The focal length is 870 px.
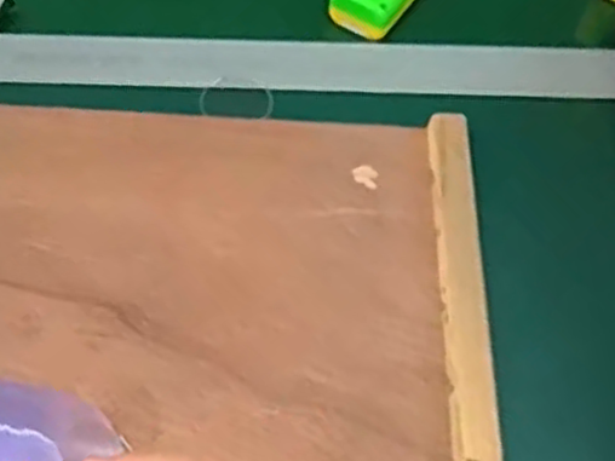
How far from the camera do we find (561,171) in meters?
0.54

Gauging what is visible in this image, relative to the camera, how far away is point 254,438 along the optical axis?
427mm

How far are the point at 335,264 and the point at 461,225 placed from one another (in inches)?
2.72

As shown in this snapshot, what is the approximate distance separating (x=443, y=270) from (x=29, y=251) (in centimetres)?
22.4

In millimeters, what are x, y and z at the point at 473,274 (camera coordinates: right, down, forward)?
(83, 22, 468)

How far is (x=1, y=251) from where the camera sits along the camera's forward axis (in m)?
0.46

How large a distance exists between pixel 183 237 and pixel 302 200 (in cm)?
7.1

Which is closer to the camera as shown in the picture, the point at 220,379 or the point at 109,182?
the point at 220,379

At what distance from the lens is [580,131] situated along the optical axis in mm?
552

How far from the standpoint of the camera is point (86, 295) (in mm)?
459

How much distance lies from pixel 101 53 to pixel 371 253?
0.22 m

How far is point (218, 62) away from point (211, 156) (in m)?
0.08

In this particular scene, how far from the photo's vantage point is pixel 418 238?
1.606 ft

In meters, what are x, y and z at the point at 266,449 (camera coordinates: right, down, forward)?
(-0.021, 0.106, 0.425)

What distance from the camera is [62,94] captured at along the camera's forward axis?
1.746ft

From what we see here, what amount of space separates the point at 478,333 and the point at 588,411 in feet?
0.22

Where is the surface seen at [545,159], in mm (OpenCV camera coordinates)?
(137, -42, 540)

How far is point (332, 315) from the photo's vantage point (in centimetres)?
46.9

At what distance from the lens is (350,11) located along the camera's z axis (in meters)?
0.57
